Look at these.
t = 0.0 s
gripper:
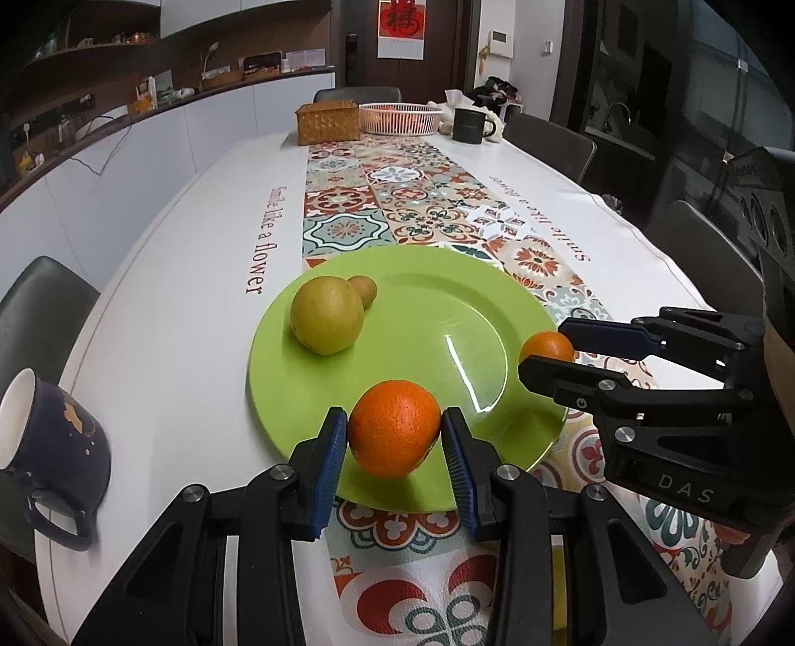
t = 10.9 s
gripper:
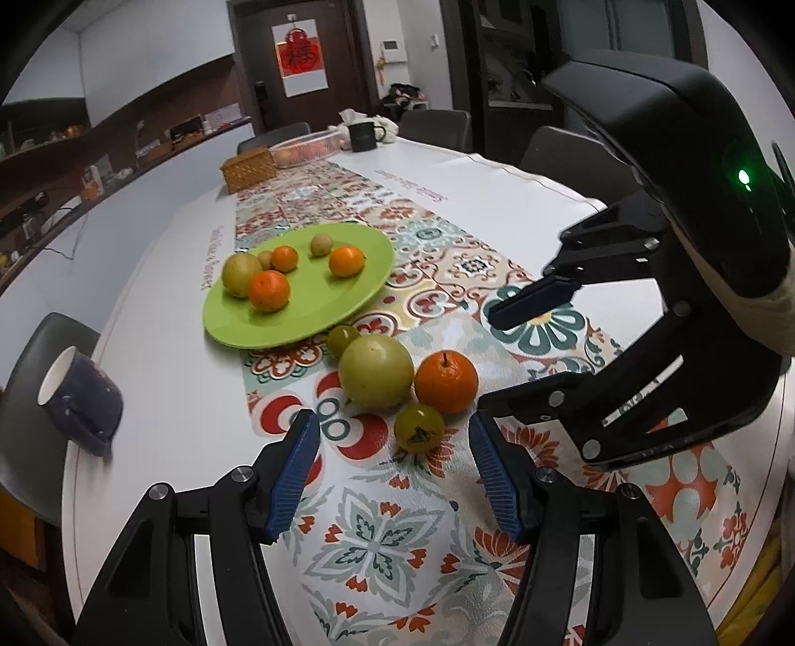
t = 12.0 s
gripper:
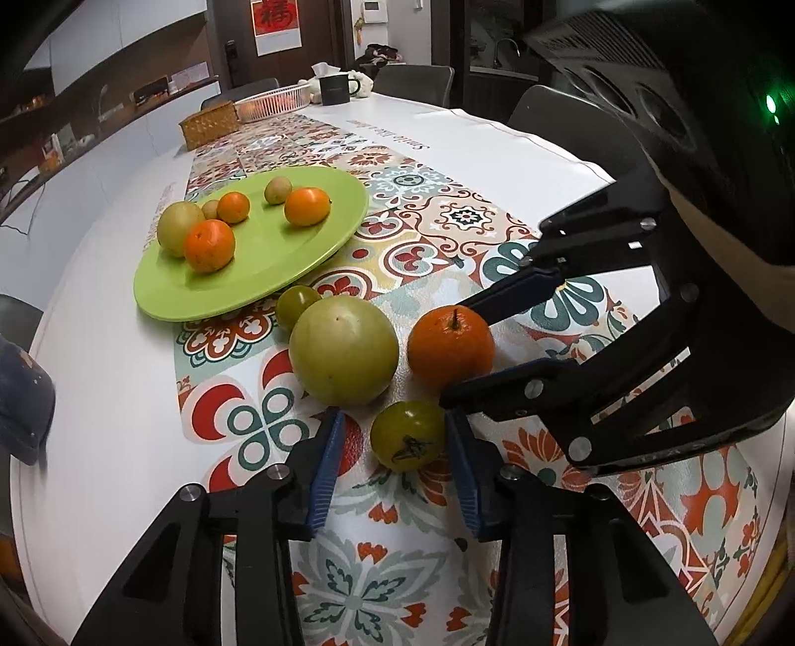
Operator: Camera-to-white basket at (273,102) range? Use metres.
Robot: 0.622m or so.
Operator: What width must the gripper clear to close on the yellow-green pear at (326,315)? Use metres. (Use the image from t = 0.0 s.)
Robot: Something like 0.047m.
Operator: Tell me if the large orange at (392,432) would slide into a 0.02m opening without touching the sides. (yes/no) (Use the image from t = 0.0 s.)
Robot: No.
